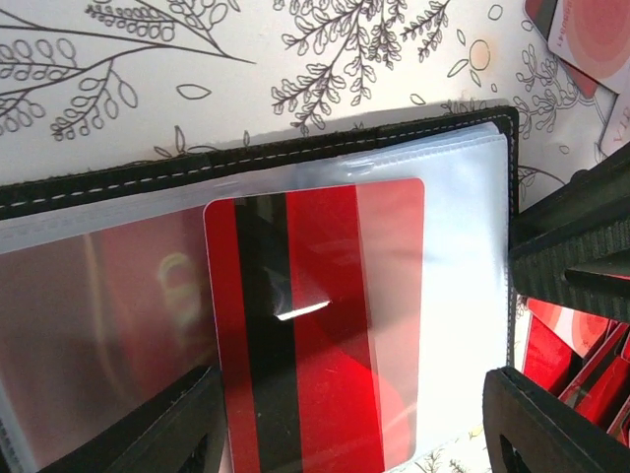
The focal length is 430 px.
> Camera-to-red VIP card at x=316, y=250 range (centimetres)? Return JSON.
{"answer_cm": 9.8}
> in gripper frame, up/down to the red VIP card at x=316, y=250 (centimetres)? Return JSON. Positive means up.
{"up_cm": 2.7}
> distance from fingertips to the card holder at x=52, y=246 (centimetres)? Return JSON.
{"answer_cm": 6.7}
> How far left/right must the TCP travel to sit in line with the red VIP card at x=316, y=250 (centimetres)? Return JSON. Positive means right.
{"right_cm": -0.9}
